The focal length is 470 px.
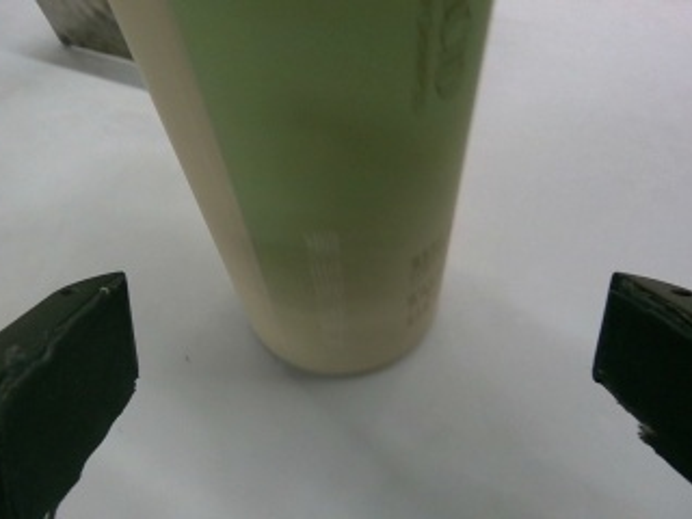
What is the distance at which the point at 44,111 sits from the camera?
290 millimetres

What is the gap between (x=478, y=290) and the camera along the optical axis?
0.630 feet

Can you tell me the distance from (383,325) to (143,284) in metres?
0.117

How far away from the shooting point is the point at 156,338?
187 millimetres

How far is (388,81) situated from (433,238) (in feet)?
0.182

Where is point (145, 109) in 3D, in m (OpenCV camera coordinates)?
(-0.124, -0.093, 0.283)

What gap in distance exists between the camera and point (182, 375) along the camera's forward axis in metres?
0.177

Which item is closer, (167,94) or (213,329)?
(167,94)

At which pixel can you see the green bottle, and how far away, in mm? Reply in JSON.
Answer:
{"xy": [329, 163], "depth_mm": 95}

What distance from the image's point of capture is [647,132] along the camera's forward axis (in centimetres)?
24.1

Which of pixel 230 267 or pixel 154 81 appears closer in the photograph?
pixel 154 81

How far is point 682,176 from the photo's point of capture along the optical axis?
0.222 metres

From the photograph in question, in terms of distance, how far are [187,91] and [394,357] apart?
0.117m

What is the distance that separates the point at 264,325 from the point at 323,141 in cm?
8.2

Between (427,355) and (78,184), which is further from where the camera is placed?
(78,184)

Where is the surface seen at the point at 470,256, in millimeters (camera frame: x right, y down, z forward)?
(52, -1, 202)

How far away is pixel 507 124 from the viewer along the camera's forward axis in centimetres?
25.2

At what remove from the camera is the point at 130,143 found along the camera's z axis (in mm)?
264
